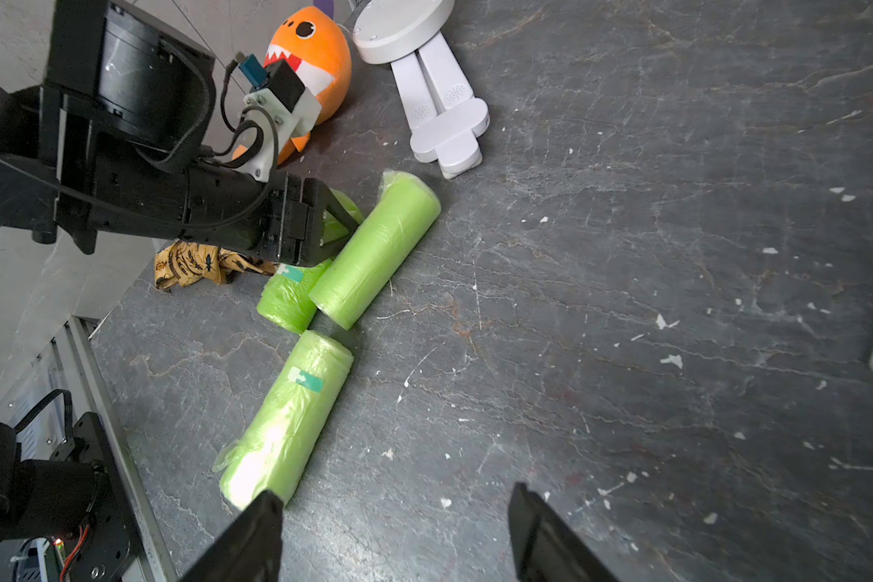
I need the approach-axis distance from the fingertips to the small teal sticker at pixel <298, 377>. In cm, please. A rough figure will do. 15
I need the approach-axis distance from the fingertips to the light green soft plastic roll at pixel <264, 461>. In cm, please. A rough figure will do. 12
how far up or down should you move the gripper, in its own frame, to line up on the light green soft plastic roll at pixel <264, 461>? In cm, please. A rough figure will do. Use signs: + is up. -12
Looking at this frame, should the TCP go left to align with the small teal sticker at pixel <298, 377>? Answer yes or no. Yes.
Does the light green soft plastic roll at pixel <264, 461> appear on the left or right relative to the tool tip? left
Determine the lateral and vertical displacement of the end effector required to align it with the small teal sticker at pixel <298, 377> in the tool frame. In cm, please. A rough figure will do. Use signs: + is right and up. -8, -8
